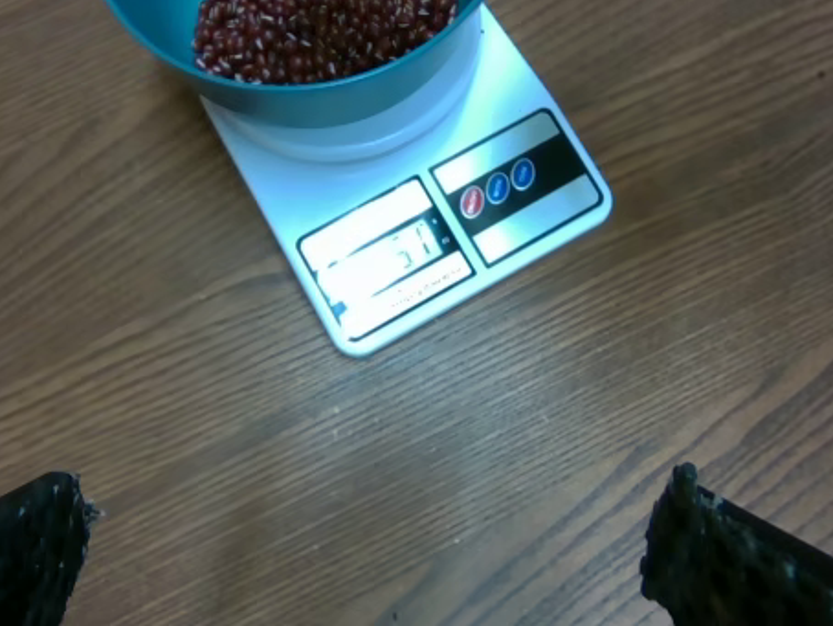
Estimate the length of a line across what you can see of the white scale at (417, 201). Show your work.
Physical size ≈ 15.1 cm
Edge pixels: (275, 234), (544, 86)
Size in pixels = √((544 - 275)² + (234 - 86)²) = 307 px
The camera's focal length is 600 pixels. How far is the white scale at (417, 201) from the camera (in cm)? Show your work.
Distance from the camera = focal length · physical size / size in pixels = 600 · 15.1 / 307 = 29.5 cm
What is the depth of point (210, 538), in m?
0.271
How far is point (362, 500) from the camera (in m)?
0.272
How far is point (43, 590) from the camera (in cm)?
8.5
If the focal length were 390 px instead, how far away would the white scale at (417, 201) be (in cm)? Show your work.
Distance from the camera = focal length · physical size / size in pixels = 390 · 15.1 / 307 = 19.2 cm
